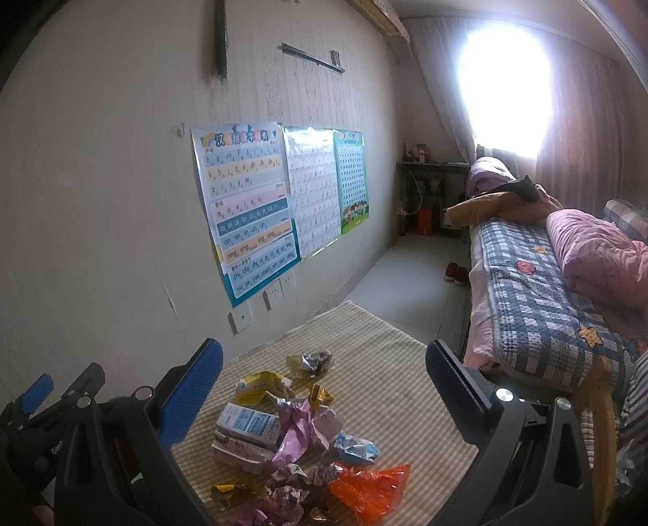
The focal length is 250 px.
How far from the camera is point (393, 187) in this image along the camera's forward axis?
2079mm

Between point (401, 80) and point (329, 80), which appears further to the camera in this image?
point (401, 80)

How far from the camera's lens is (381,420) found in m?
0.35

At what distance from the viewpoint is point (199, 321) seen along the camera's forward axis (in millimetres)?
690

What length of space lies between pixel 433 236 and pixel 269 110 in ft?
6.67

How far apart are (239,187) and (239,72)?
0.42 m

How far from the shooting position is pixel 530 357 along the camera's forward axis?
1.118ft

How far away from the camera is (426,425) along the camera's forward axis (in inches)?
12.87

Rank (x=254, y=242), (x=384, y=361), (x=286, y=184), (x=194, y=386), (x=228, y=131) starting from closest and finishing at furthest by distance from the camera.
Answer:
(x=194, y=386)
(x=384, y=361)
(x=228, y=131)
(x=254, y=242)
(x=286, y=184)

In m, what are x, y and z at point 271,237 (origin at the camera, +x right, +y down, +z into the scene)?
(-0.199, -0.134, 0.918)

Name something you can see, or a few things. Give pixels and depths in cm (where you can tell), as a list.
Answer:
- small silver-blue wrapper (357, 449): 26.6 cm
- orange wrapper (369, 488)
- crumpled purple wrapper (304, 433): 31.2 cm
- checked cloth (389, 364): 46.4 cm
- yellow pouch (259, 387): 40.8 cm
- dark crumpled wrapper (312, 362): 45.7 cm

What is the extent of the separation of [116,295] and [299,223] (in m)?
0.76

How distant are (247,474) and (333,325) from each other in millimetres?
392

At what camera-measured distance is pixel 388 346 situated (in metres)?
0.51

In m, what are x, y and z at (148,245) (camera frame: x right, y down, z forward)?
(-0.448, -0.070, 0.517)

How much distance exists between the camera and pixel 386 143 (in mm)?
1843

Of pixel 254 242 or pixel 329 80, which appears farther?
pixel 329 80

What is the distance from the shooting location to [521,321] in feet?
1.37
